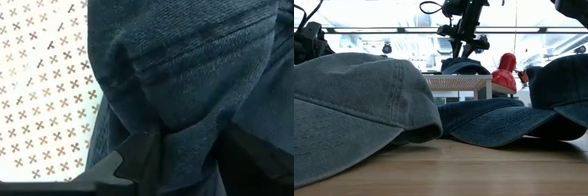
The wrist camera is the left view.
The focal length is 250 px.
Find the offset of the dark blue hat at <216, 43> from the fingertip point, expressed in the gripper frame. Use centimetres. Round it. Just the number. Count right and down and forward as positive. (+1, -4, +0)
